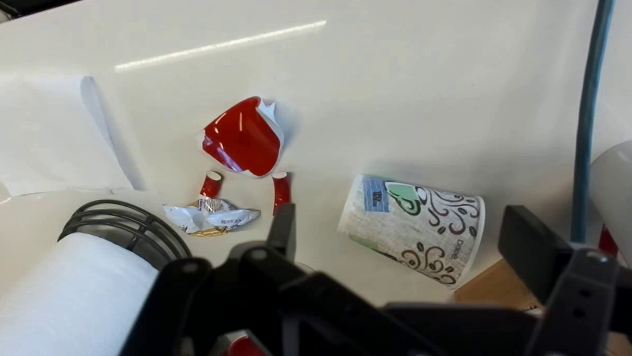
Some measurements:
Do you think the spot at pixel x=306, y=218 or the spot at pixel x=196, y=13 is closer to the camera?
1) the spot at pixel x=196, y=13
2) the spot at pixel x=306, y=218
1) the spot at pixel x=196, y=13
Range to the spot at pixel x=629, y=105?
1) 134 millimetres
2) 304 millimetres
3) 202 millimetres
4) 456 millimetres
2) 304 millimetres
What's the camera's distance to the spot at pixel x=554, y=203?
1) 760 millimetres
2) 361 millimetres
2) 361 millimetres
